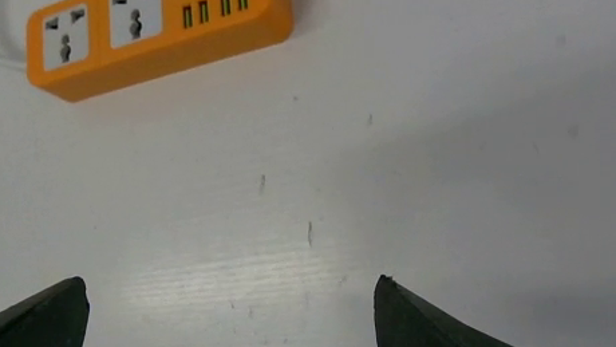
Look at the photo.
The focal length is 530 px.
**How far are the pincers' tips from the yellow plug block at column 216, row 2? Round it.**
7in

